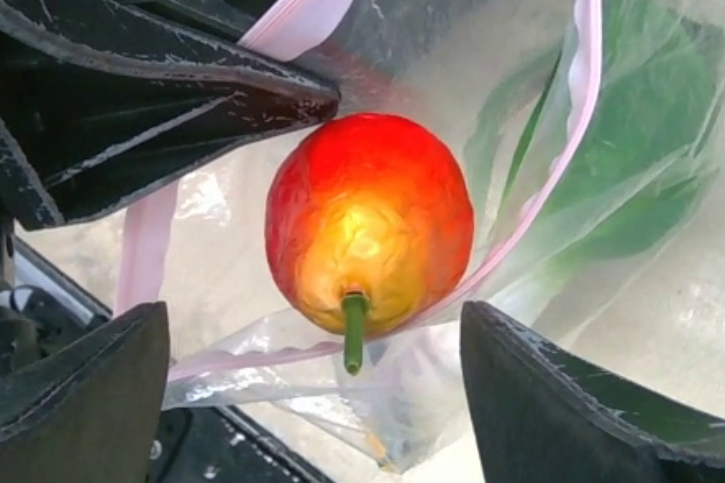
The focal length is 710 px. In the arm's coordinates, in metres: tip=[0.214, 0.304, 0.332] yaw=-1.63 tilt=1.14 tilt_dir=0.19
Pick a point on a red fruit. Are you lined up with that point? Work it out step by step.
Red fruit: at (371, 220)
Going straight down, the gripper lands at: (349, 323)
Offset right in the image ~ 0.007 m
Offset up in the image ~ 0.022 m
Image right, in the arm's axes = (cos(yaw), sin(yaw)) = (cos(-1.63), sin(-1.63)) = (-0.059, -0.998)
Image up, in the arm's axes = (-sin(yaw), cos(yaw)) = (0.998, -0.059)
Move = offset right * image right + offset up * image up = 0.007 * (-0.059, -0.998) + 0.022 * (0.998, -0.059) = (0.022, -0.008) m
Goal = tip + move = (0.214, 0.304) + (0.022, -0.008) = (0.236, 0.296) m
Length of the move = sqrt(0.022**2 + (-0.008)**2) = 0.023 m
Lined up (within 0.02 m)? 0.023 >= 0.02, so no
